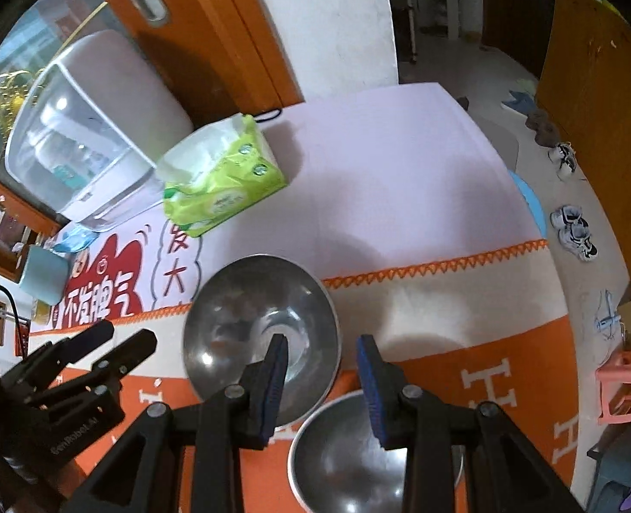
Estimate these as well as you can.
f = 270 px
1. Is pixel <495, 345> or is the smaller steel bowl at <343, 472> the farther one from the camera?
Pixel <495, 345>.
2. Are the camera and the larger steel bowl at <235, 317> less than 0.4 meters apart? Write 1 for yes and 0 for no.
1
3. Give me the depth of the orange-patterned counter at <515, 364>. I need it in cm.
15.9 centimeters.
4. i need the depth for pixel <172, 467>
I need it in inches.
1.9 inches.
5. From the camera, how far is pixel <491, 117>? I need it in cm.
115.6 centimeters.
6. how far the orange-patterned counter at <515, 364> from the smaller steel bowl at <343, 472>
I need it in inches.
6.4 inches.
